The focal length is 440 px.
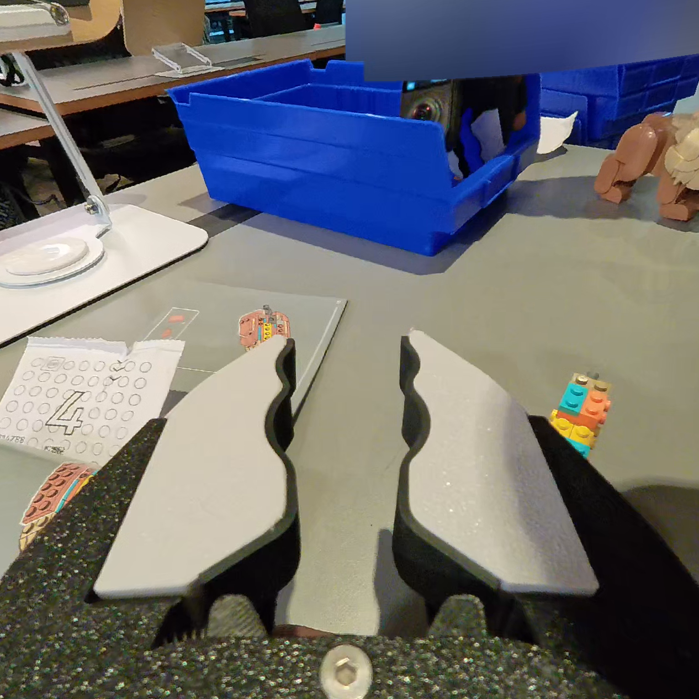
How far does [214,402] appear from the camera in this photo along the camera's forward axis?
97 mm

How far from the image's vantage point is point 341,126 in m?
0.33

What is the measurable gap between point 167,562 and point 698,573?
0.20 m

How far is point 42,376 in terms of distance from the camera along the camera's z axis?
229mm

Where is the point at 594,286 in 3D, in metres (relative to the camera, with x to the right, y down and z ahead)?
(0.177, -0.046, 0.327)

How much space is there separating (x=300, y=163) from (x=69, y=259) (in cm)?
20.5

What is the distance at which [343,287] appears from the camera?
338 mm

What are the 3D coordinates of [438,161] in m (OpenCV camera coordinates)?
(0.059, -0.128, 0.308)

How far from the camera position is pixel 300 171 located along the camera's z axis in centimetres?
38.8

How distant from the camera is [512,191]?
47.4cm

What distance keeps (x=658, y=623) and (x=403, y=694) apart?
0.04m

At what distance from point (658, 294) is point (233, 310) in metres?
0.30

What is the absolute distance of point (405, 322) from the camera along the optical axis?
0.30 meters

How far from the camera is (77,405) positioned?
0.716ft

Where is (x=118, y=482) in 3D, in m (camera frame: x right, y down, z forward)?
(-0.041, 0.023, 0.077)

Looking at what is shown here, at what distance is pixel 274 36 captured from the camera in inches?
102.16
